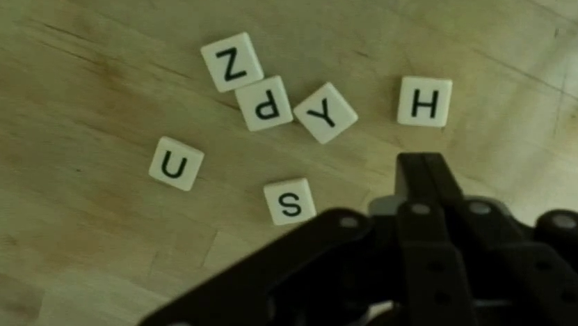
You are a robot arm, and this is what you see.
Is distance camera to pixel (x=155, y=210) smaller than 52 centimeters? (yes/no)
Yes.
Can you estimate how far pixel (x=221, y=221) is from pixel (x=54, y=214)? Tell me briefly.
roughly 7.5 centimeters
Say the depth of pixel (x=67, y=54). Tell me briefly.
20.3 centimeters.
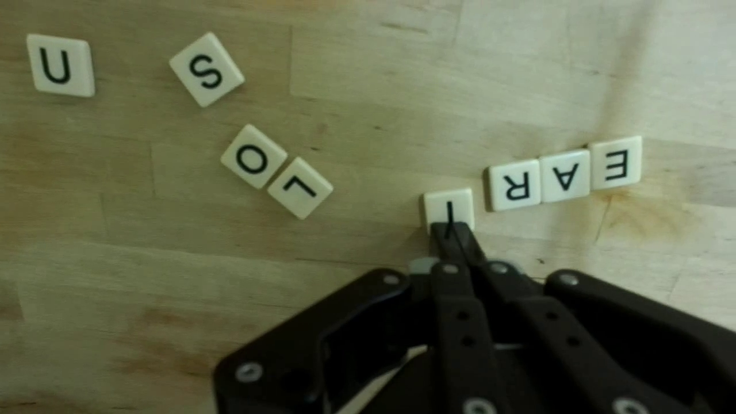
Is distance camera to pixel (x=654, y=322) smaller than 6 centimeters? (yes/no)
No.
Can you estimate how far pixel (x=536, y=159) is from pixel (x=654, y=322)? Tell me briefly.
roughly 7.6 centimeters
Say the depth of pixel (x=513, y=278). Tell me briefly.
12.2 centimeters.
